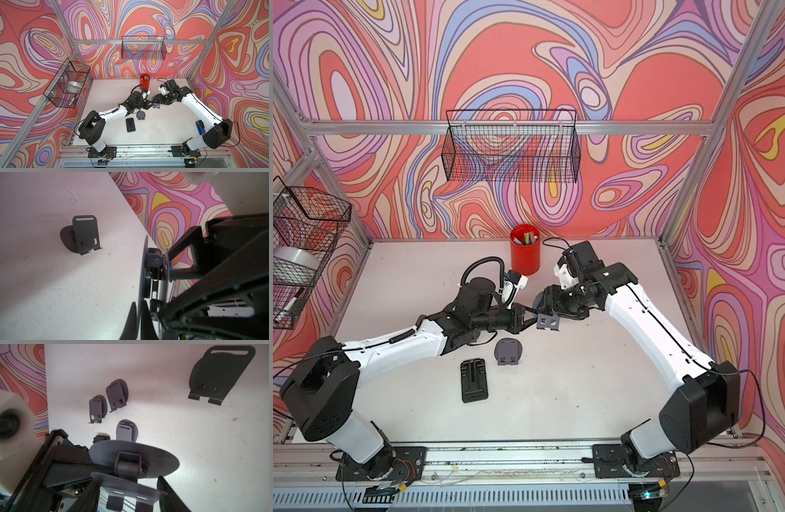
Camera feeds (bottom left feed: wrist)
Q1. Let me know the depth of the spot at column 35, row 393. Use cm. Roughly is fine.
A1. roughly 56cm

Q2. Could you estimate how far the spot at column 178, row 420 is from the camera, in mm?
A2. roughly 247mm

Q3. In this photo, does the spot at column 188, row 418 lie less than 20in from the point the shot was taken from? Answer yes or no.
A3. yes

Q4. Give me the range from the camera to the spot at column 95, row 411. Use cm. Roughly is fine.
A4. roughly 35cm

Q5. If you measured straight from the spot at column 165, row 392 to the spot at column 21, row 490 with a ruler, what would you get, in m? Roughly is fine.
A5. roughly 0.30m

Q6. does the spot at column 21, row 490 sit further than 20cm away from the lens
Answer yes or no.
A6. no

